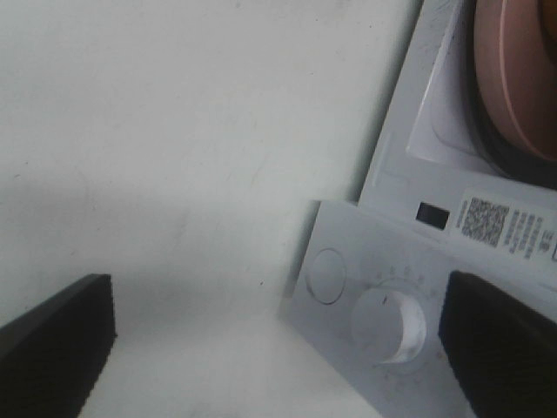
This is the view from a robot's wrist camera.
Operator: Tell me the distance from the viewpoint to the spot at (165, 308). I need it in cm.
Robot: around 28.5 centimetres
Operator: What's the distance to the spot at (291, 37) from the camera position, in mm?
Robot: around 282 millimetres
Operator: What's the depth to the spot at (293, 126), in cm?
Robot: around 30.0 centimetres
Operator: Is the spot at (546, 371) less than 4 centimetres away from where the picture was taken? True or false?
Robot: false
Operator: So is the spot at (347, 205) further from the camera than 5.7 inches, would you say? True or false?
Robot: true
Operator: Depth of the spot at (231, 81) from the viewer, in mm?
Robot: around 269 millimetres
